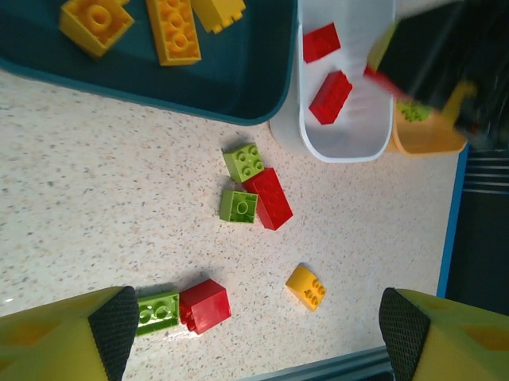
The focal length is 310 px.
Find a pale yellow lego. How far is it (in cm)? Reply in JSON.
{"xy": [303, 283], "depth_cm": 38.7}
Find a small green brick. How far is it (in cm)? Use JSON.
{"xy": [244, 164], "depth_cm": 31.8}
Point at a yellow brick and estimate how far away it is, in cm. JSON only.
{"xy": [172, 21], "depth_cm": 26.1}
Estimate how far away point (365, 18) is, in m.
0.396
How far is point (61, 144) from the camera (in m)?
0.239
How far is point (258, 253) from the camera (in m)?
0.362
